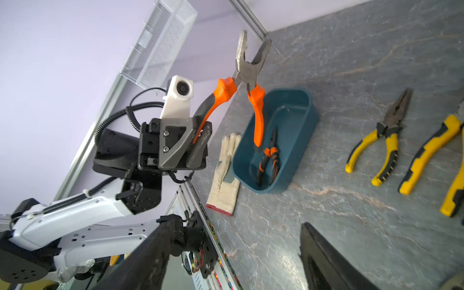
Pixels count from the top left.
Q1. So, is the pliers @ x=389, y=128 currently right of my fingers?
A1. yes

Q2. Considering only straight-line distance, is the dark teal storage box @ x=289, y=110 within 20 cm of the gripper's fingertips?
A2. no

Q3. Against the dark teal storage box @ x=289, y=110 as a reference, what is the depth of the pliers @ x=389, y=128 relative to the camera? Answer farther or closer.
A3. closer

